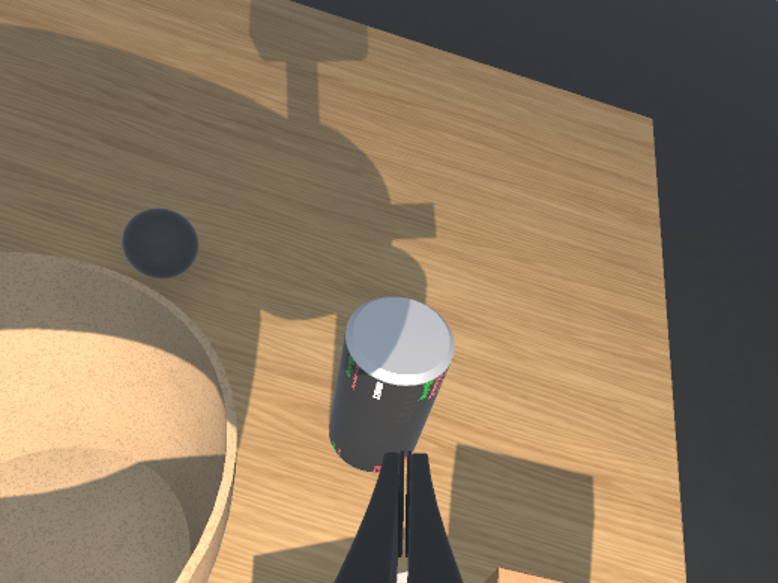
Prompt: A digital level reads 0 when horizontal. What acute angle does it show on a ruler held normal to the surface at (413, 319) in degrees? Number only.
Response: 90

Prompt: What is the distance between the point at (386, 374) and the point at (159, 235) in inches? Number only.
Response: 9.3

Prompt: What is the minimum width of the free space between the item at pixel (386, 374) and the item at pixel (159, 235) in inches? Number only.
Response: 6.6

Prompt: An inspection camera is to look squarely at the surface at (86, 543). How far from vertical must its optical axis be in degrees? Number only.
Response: 0

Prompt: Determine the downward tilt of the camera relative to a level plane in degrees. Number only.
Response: 47

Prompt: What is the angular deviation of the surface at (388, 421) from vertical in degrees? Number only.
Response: 0

